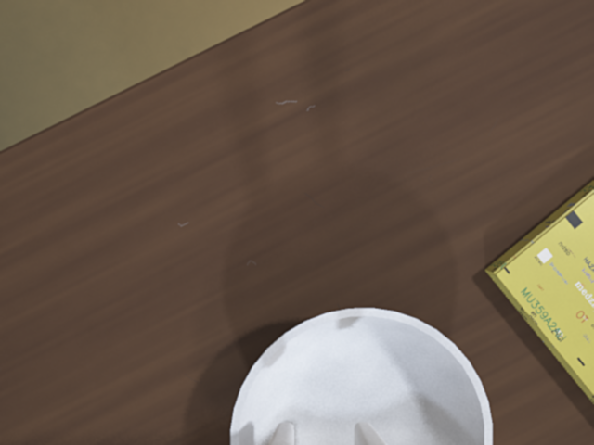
[request] At what distance from the camera does the bowl at (363,385) appear? Round it.
[reply] 0.19 m.
[request] How far away from the viewer does the point at (454,291) sit? Round it.
[reply] 0.19 m.
[request] distance the point at (510,50) and the bowl at (363,385)
Round it.
[reply] 0.16 m.
